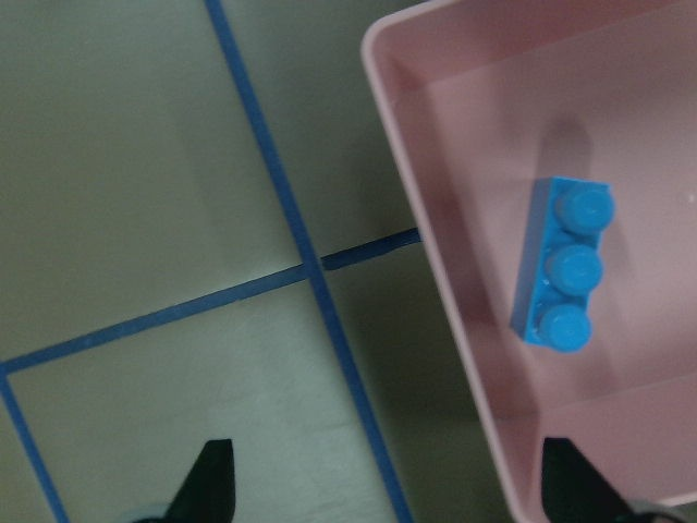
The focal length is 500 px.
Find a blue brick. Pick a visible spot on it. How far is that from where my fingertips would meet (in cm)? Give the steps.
Where the fingertips would meet: at (390, 444), depth ≈ 16.0 cm
Blue brick: at (570, 215), depth ≈ 28.3 cm
Ahead = object depth - fingertip depth = 28.3 - 16.0 = 12.3 cm
Right of the fingertips ≈ 11.0 cm
Down from the fingertips ≈ -8.4 cm
Total distance = √(ahead² + right² + down²) = √(12.3² + 11.0² + (-8.4)²) = 18.5 cm
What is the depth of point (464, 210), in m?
0.325
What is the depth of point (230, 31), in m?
0.322
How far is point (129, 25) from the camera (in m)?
0.327
